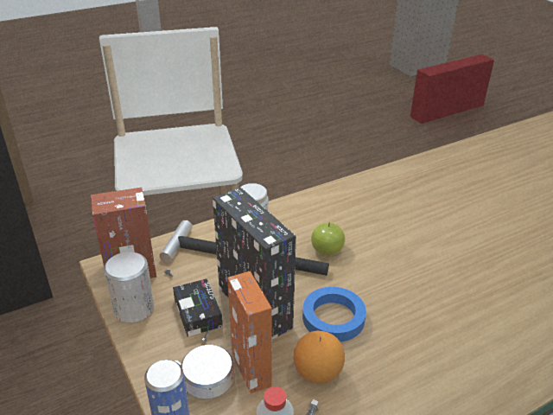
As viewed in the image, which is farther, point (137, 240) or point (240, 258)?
point (137, 240)

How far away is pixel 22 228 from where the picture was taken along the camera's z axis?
196.5 cm

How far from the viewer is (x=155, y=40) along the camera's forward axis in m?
2.07

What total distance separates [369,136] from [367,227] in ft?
6.59

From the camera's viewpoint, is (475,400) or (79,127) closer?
(475,400)

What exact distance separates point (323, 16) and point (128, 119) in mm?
2239

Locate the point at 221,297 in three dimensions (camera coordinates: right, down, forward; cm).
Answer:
(-10.3, 17.0, 109.1)

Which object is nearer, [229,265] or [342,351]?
[342,351]

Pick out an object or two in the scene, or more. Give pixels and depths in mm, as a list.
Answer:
- box [256, 252]: 912 mm

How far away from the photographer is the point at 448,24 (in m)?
3.78

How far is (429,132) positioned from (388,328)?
93.88 inches

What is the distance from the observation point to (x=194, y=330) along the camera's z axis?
3.315ft

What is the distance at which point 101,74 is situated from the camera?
12.653 ft

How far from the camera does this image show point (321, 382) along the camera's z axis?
90.9 cm

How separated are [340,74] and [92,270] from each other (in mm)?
3015

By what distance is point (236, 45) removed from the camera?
430.6 centimetres

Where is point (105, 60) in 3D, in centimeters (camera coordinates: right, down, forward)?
(-60.9, -52.2, 206.7)

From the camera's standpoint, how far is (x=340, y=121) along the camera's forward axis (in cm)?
333.9
